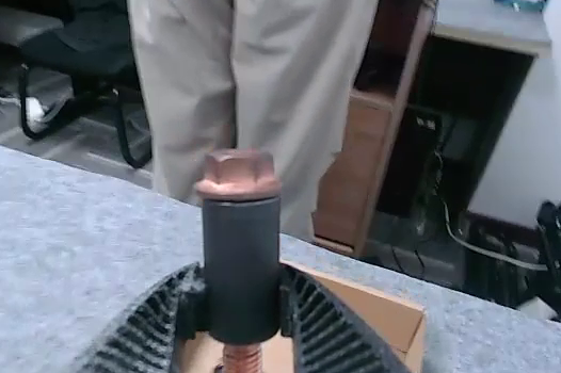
If the cardboard box at 394,318 were knocked straight sideways toward the closer of the photo's left and right edges, which edge would it head for, left or right? right
If a curtain were drawn across the photo starting from the right edge, would the cardboard box at 394,318 be hidden before the centre is? yes
